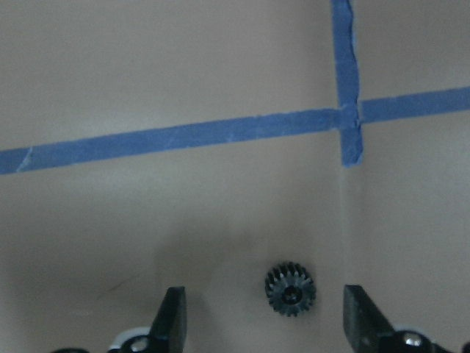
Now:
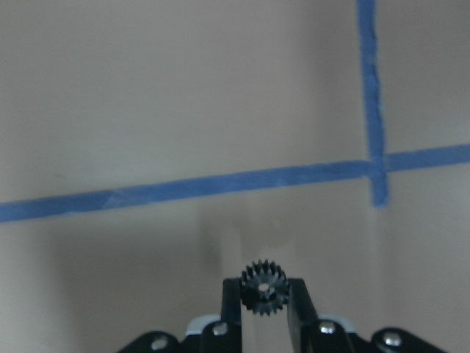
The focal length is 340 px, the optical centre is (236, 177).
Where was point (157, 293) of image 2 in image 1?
[89, 272]
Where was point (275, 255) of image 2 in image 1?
[229, 226]
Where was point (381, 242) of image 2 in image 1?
[356, 209]
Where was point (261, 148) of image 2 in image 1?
[206, 94]
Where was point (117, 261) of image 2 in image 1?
[39, 235]
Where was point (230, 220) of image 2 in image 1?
[172, 184]
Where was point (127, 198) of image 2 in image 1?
[45, 159]
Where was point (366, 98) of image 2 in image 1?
[334, 30]
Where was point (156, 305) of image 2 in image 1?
[89, 287]
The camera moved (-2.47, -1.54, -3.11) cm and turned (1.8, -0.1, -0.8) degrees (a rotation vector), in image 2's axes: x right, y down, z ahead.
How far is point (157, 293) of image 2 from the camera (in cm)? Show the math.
Match in image 1: (89, 272)
Lens distortion: small
With the camera's turn undone = (89, 272) rotated by (-1.8, 0.1, 0.8) degrees = (87, 281)
Shift in x = 87 - 157 = -70 px
Pixels from centre = 87 - 236 = -149 px
Depth = (focal length × move right - pixels from centre × move ahead) / shift = (340 × (-2.47) - (-149) × (-3.11)) / (-70) = (-839.8 - 463.39) / (-70) = -1303.19 / (-70) = 18.6 cm
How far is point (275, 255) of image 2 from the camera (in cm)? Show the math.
Match in image 1: (229, 226)
Lens distortion: small
With the camera's turn undone = (229, 226) rotated by (-1.8, 0.1, 0.8) degrees = (229, 237)
Shift in x = 229 - 275 = -46 px
Pixels from centre = 229 - 236 = -7 px
Depth = (focal length × move right - pixels from centre × move ahead) / shift = (340 × (-2.47) - (-7) × (-3.11)) / (-46) = (-839.8 - 21.77) / (-46) = -861.57 / (-46) = 18.7 cm
